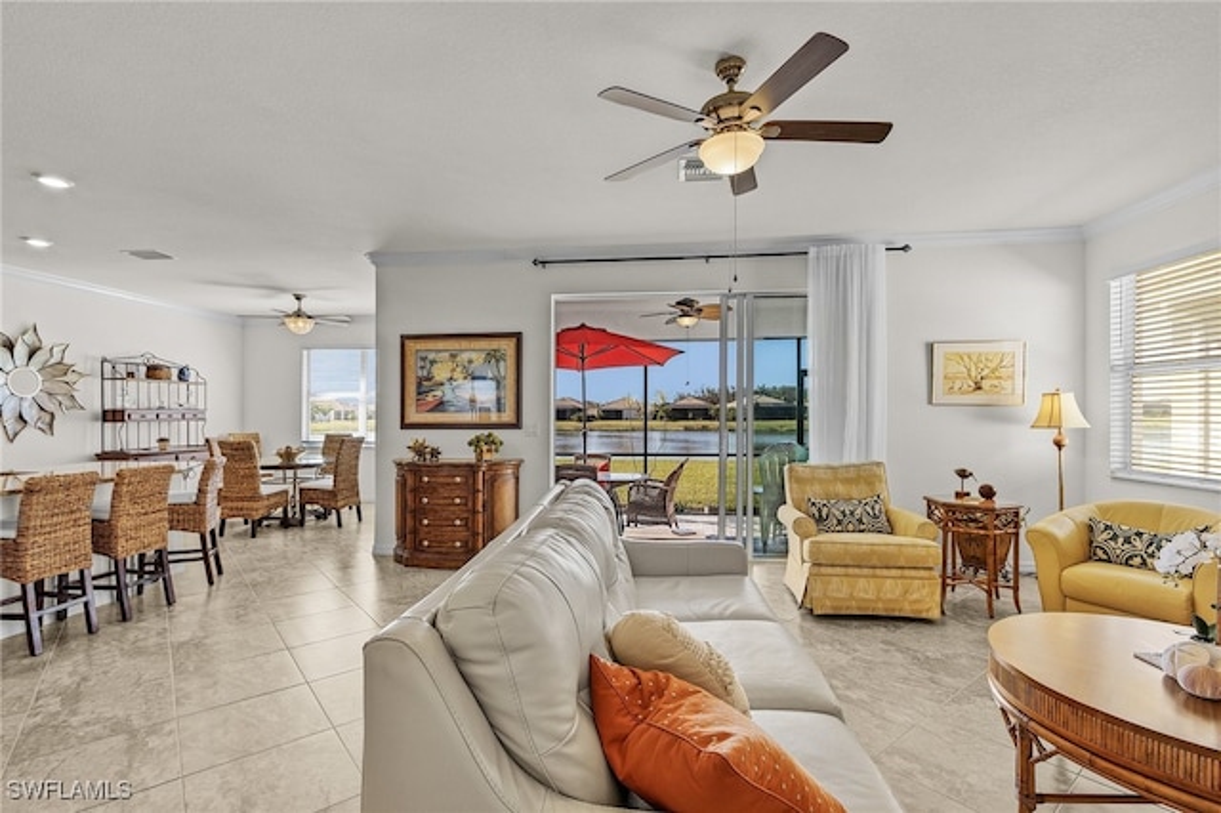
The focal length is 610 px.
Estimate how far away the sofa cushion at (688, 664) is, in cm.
139.6
